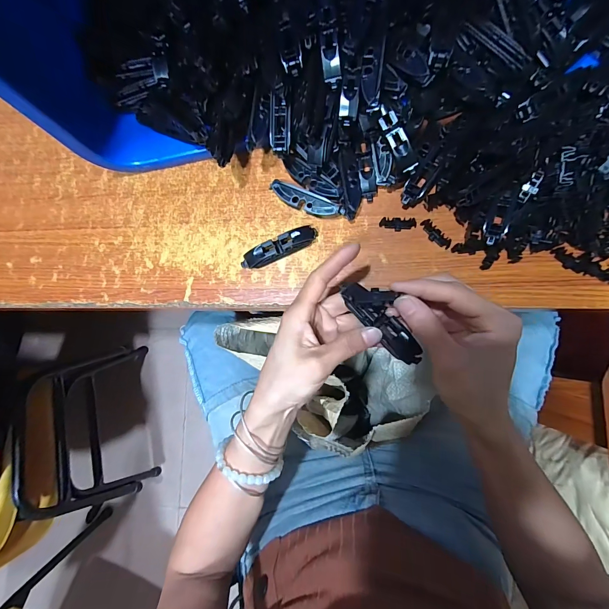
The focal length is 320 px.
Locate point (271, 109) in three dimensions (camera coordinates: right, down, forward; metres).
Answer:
(-0.031, -0.185, 0.304)

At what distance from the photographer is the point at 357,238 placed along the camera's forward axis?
12.98 inches

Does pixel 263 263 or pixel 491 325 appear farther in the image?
pixel 263 263

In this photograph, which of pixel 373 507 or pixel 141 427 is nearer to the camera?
pixel 373 507

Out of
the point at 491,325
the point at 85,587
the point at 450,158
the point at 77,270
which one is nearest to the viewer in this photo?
the point at 491,325

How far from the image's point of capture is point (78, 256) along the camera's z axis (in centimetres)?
35.9

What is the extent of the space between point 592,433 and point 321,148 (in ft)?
1.656

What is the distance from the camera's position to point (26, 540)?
1.804 feet

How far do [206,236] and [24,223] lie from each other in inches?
8.65

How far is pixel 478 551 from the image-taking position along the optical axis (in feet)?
1.005

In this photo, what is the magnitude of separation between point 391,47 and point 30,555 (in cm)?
144.9

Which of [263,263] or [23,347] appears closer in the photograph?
[263,263]

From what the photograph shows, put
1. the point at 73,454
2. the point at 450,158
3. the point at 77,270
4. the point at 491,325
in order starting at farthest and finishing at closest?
the point at 73,454
the point at 77,270
the point at 450,158
the point at 491,325

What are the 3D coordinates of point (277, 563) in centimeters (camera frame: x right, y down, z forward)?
(-2.8, 26.5, 32.7)

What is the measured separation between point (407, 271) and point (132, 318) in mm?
878

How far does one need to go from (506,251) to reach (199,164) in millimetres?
335

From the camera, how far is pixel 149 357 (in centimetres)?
97.0

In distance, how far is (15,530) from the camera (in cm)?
53.6

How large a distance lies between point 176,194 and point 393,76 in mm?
249

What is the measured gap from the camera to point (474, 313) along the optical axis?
0.207m

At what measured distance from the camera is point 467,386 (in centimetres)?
20.8

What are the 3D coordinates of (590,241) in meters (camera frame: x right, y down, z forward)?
(0.268, -0.059, 0.299)

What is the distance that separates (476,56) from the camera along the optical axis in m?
0.280
